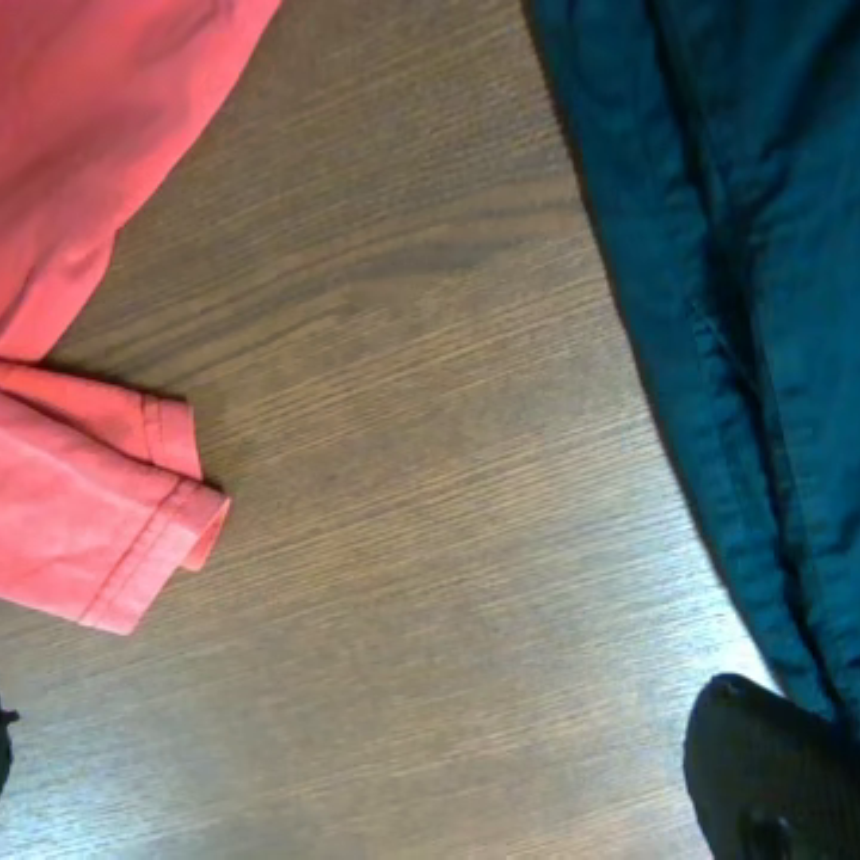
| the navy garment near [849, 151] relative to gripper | right 15.2 cm, up 5.1 cm, forward 17.8 cm |
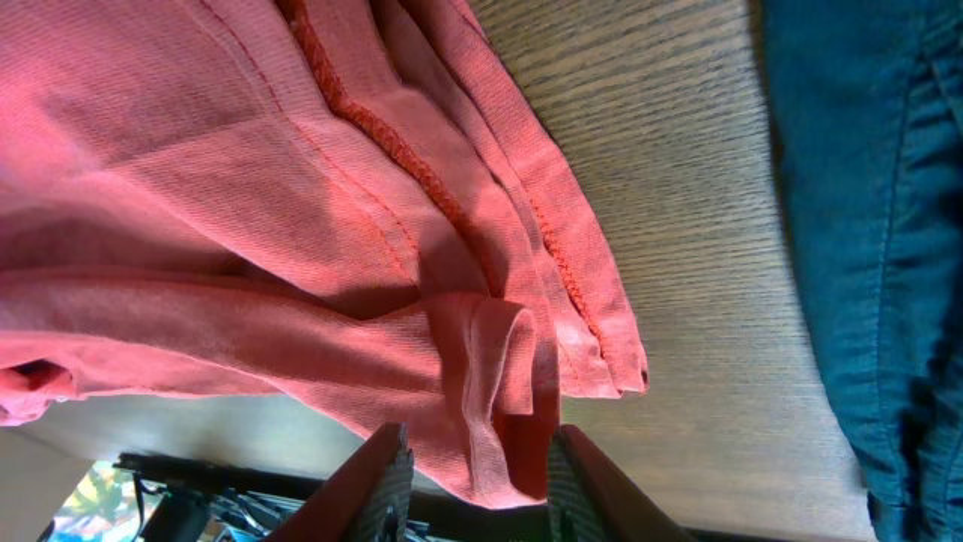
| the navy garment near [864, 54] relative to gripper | right 6.0 cm, up 7.0 cm, forward 1.1 cm |
